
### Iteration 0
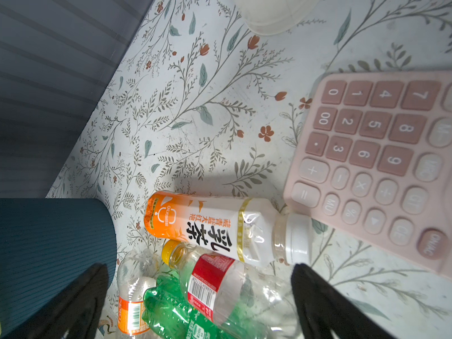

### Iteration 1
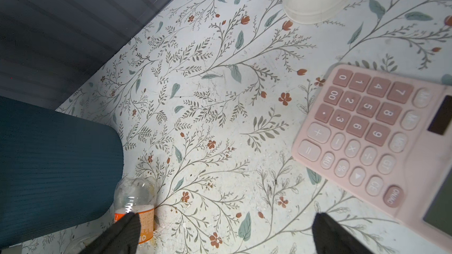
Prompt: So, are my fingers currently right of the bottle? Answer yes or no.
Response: Yes

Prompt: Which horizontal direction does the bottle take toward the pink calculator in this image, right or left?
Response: Right

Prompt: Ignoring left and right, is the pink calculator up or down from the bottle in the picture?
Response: Up

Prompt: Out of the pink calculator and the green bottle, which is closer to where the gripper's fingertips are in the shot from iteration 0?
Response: The pink calculator

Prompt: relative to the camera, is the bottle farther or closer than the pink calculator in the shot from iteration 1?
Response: Farther

